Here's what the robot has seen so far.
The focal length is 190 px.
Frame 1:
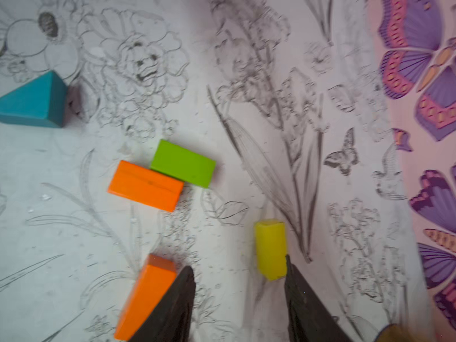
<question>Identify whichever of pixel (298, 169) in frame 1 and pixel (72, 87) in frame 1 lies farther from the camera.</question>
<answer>pixel (298, 169) in frame 1</answer>
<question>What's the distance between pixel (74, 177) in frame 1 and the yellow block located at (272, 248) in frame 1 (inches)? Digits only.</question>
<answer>8.6</answer>
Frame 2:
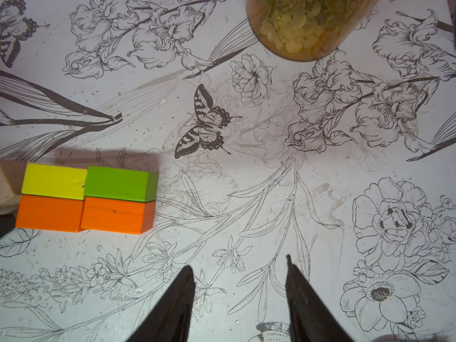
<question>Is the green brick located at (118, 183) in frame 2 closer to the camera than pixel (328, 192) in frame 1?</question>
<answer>Yes</answer>
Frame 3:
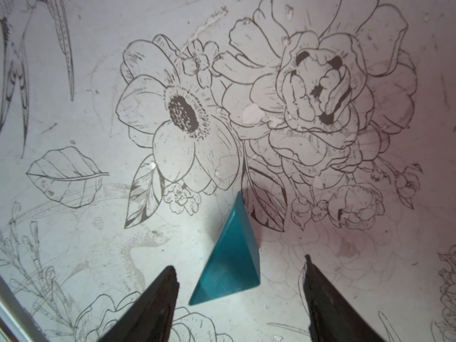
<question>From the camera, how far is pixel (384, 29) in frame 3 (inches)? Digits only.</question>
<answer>3.8</answer>
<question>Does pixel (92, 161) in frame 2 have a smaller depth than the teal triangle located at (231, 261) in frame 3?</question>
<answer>No</answer>
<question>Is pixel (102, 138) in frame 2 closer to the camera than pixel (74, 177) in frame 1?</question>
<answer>No</answer>
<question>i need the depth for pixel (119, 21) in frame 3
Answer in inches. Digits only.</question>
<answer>4.7</answer>
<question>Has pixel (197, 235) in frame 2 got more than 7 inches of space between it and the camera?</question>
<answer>Yes</answer>
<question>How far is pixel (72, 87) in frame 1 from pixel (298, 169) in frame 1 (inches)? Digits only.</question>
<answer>11.2</answer>
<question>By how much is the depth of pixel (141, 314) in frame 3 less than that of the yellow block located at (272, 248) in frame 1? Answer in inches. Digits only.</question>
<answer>6.3</answer>
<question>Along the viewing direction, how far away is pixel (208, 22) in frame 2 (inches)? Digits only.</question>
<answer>9.9</answer>
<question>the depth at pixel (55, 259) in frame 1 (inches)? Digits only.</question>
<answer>7.3</answer>
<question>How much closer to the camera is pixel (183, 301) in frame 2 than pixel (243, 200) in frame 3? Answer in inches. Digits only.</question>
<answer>1.6</answer>
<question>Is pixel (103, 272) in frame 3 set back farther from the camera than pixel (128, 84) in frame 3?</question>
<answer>Yes</answer>
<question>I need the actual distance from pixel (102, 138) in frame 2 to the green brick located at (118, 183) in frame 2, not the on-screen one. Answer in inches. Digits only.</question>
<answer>2.7</answer>
